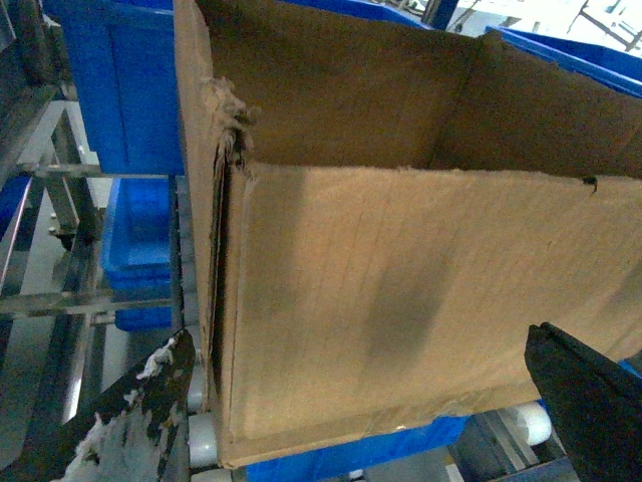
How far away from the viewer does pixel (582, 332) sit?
243 mm

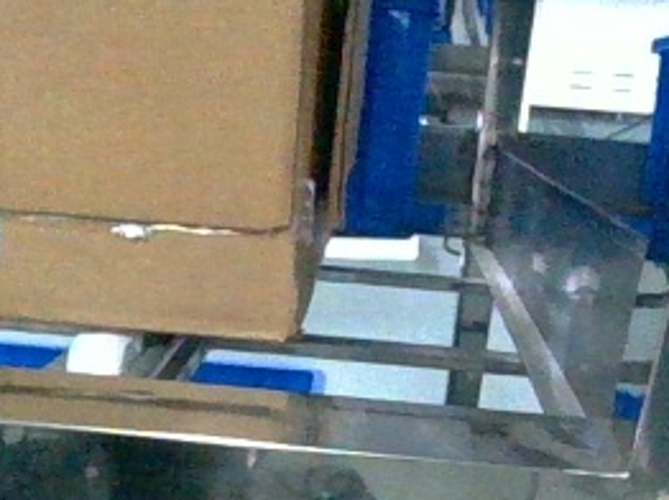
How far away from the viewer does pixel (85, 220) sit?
412 mm

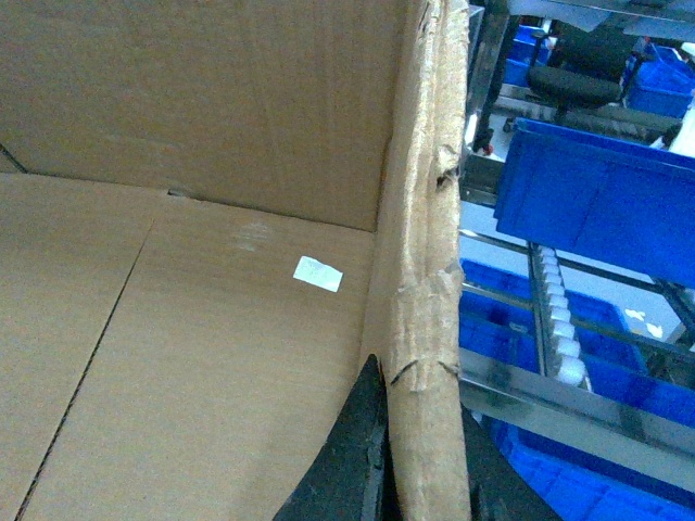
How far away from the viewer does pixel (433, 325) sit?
69 mm

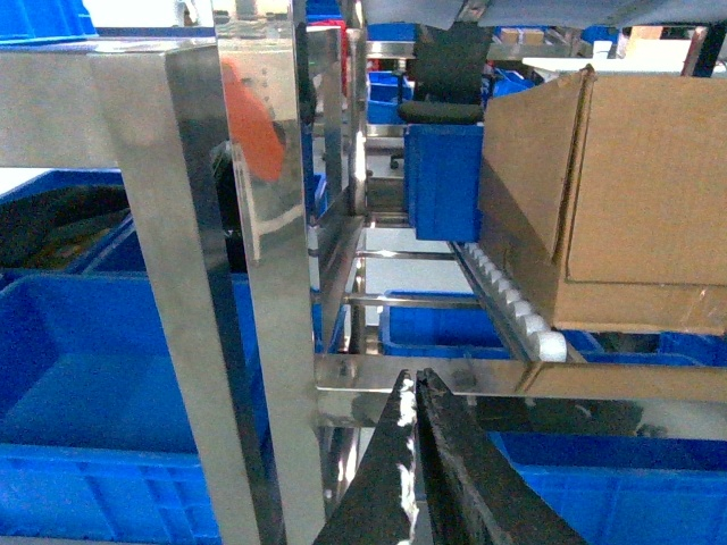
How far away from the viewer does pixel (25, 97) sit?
225 mm

